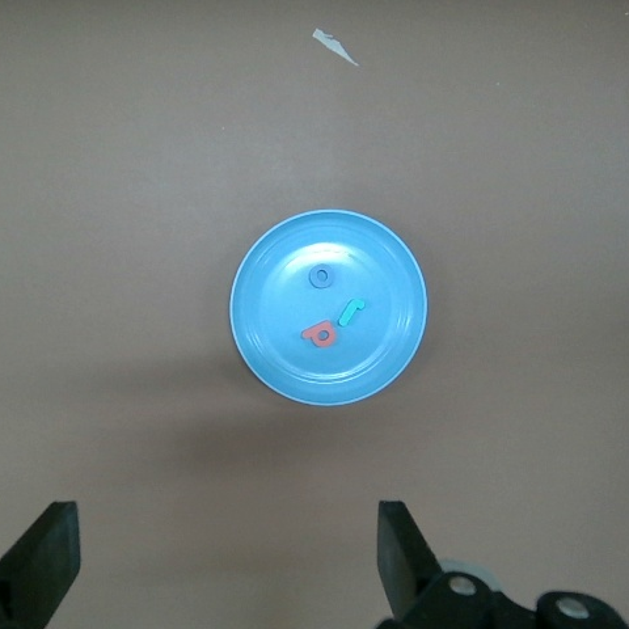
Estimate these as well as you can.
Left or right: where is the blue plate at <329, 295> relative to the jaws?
Right.
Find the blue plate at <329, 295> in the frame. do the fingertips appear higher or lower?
Lower.
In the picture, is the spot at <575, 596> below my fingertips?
Yes.
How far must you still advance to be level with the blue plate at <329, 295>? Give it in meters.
0.368 m.
